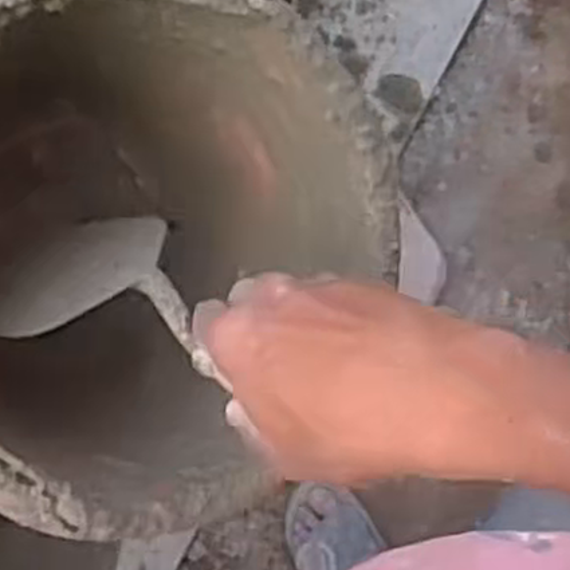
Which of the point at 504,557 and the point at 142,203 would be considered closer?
the point at 504,557

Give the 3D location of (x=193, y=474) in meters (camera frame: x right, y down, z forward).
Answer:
(-0.050, 0.105, 0.571)

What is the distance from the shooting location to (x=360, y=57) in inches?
60.48

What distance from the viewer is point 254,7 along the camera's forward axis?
459 millimetres

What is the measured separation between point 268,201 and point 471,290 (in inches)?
39.65

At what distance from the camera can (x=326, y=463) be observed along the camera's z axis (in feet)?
1.18

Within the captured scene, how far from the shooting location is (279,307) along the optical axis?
38.8 centimetres

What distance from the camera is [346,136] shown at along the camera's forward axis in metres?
0.50

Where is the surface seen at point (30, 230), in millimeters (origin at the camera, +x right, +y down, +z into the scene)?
(-142, -30, 598)

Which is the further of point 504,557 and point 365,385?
point 504,557

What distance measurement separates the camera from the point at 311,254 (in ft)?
1.78

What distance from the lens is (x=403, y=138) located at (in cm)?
151.5

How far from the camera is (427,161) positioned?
1.53m

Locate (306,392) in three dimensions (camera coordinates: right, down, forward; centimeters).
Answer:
(0.8, 3.9, 36.9)

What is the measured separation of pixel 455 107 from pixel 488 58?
0.09 metres

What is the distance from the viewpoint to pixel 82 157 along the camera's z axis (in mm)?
603

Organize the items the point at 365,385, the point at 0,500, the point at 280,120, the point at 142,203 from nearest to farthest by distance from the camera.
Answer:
1. the point at 365,385
2. the point at 0,500
3. the point at 280,120
4. the point at 142,203

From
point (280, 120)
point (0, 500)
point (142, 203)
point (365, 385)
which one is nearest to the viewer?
point (365, 385)

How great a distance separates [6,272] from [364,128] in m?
0.22

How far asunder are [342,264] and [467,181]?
1.04 meters

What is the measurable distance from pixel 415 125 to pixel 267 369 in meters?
1.19

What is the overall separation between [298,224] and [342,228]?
31 mm
